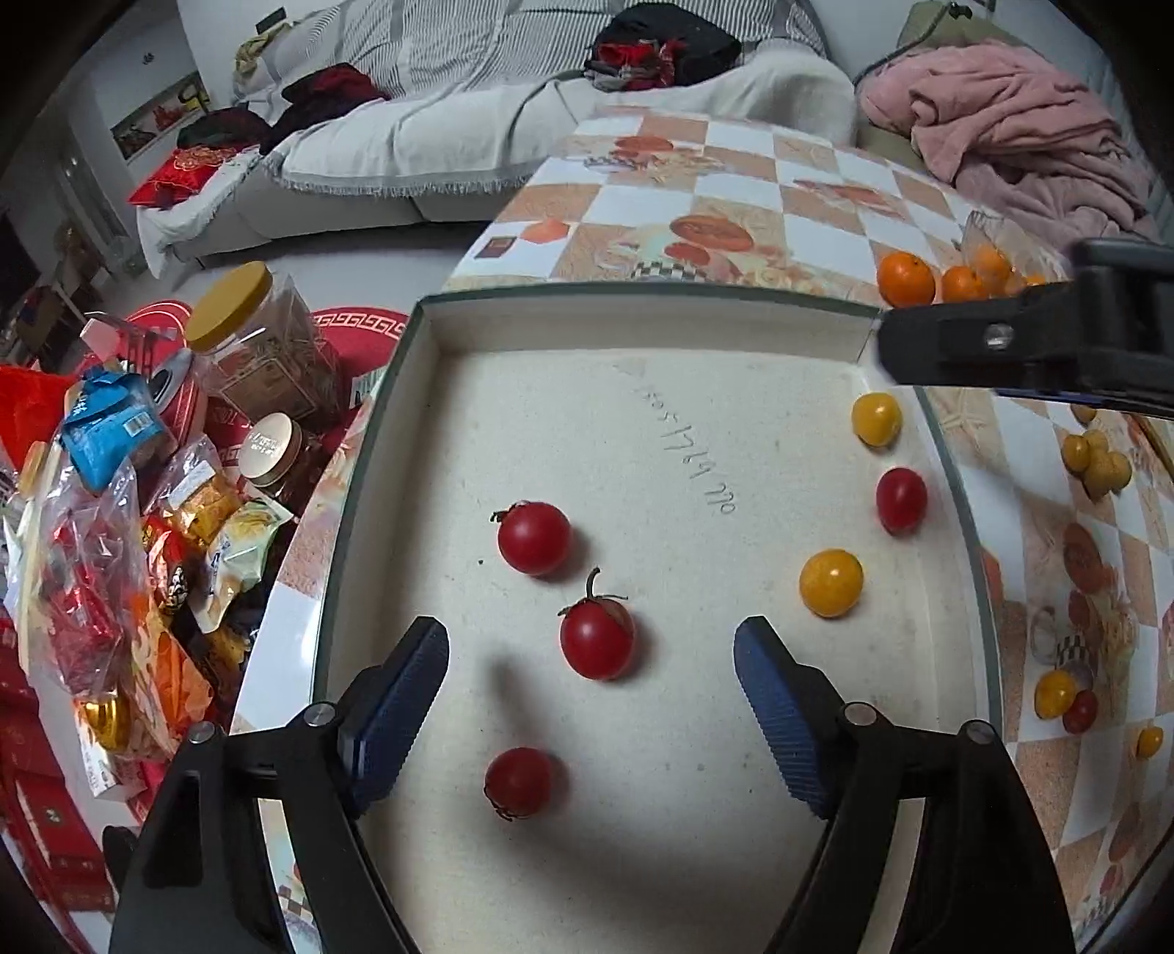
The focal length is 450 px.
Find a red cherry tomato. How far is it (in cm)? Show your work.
Position in the image: (536, 531)
Endpoints: (528, 502), (541, 575)
Apparent size = sqrt((541 - 528)^2 + (575 - 502)^2) = 74 px
Actual size: about 2.3 cm
Distance from the camera = focal length * actual size / apparent size = 450 * 2.3 / 74 = 14.0 cm
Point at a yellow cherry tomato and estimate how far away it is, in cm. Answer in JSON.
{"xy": [833, 574], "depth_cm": 12.5}
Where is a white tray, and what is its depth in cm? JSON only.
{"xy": [674, 839], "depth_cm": 10.8}
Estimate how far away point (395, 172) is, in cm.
79.9
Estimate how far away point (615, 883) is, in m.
0.10
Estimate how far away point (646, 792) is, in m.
0.12
